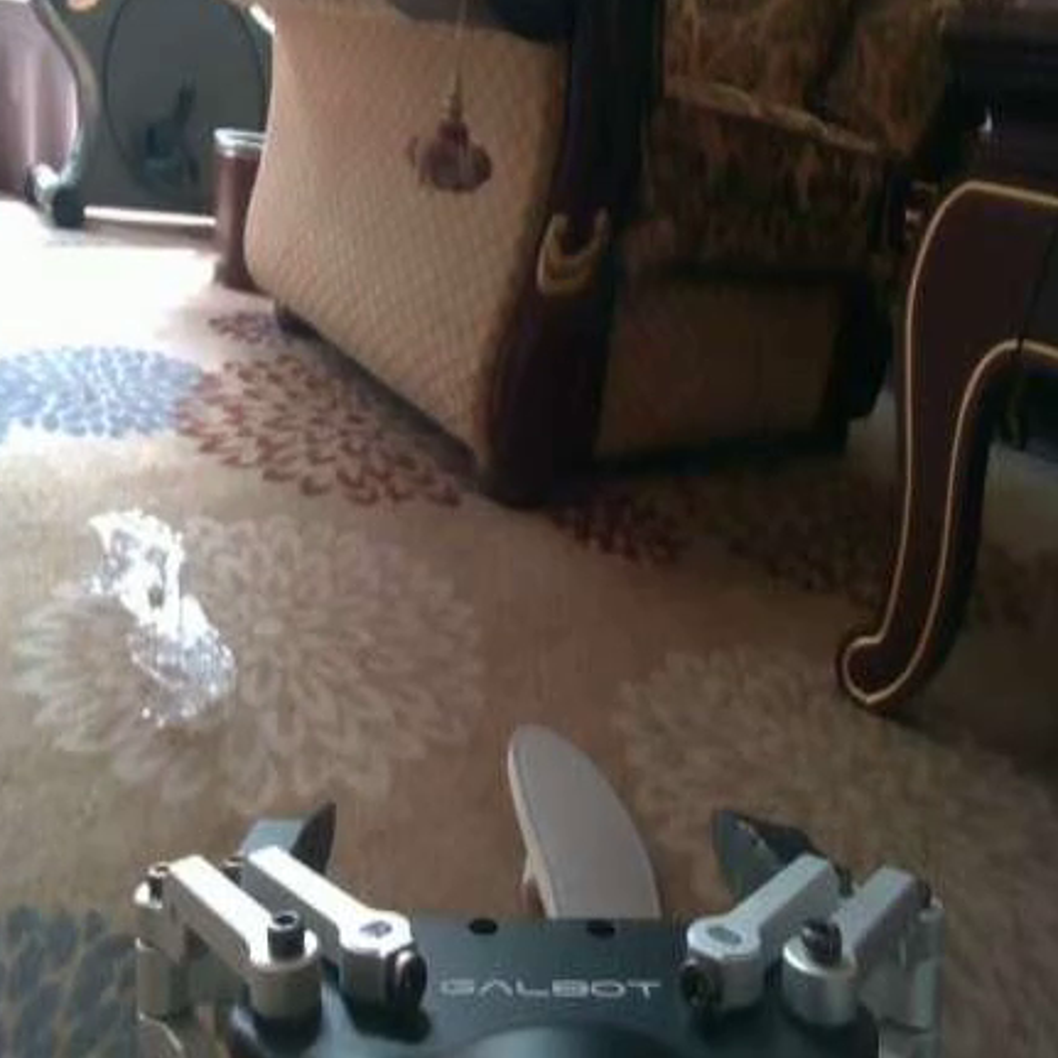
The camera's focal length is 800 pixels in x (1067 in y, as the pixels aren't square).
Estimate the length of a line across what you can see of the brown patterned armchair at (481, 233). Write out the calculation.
Actual size: about 115.9 cm
Opposite edges: (249, 233), (882, 233)
Size in the image = 882 - 249 = 633 px
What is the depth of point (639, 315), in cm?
114.9
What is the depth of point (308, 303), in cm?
143.5
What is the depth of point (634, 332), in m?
1.16
